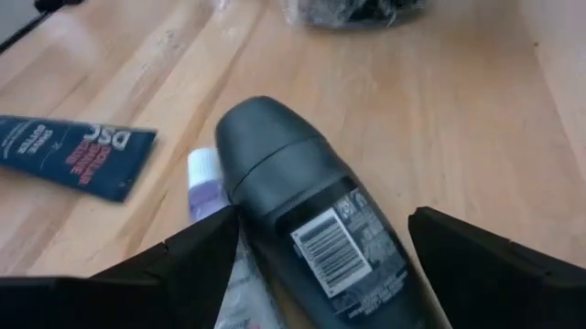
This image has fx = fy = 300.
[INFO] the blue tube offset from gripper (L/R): Left 12.5 centimetres
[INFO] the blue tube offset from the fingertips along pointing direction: 5.9 centimetres
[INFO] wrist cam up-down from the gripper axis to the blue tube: Up 0.4 centimetres
